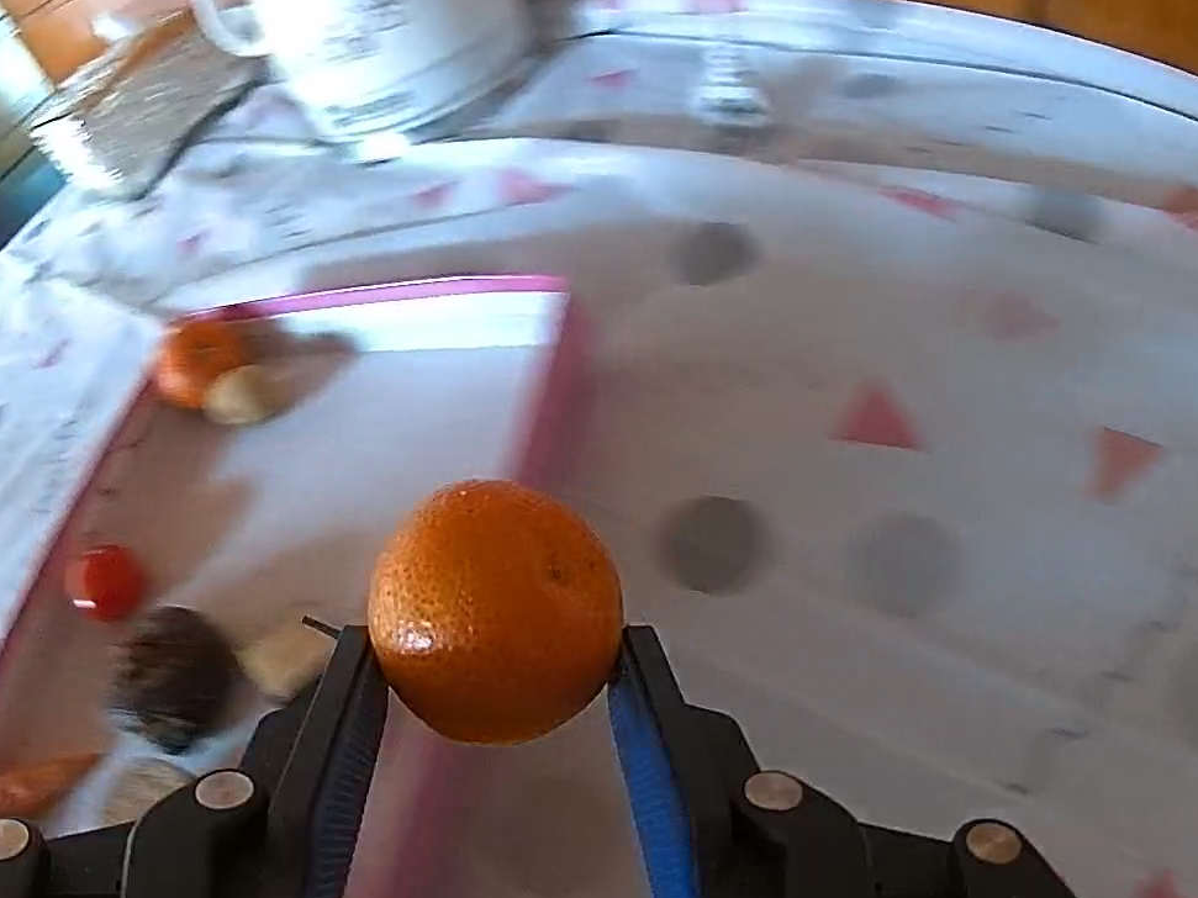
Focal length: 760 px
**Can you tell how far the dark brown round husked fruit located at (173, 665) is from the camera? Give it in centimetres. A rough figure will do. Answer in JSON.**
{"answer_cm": 21}

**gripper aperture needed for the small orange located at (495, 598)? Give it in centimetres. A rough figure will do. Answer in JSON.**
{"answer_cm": 4}

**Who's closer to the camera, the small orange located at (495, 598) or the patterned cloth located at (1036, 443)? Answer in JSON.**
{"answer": "small orange"}

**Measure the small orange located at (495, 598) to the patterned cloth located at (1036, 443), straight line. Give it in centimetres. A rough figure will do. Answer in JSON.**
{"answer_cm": 18}

